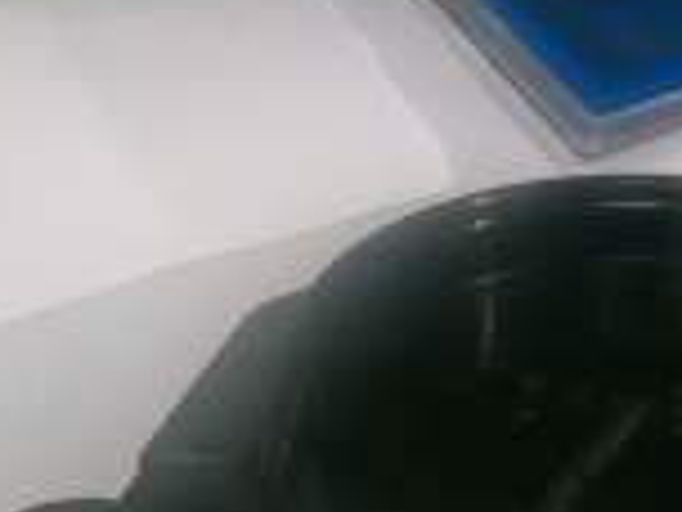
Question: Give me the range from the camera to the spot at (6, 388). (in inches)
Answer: 7.8 inches

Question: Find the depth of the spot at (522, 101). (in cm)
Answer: 25.5 centimeters

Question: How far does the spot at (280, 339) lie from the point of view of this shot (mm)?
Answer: 97 millimeters

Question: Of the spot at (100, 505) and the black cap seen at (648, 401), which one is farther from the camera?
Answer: the black cap seen at (648, 401)

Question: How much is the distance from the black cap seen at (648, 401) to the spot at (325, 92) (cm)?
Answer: 16.6 centimeters

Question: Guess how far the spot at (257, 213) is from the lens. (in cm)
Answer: 22.7 centimeters

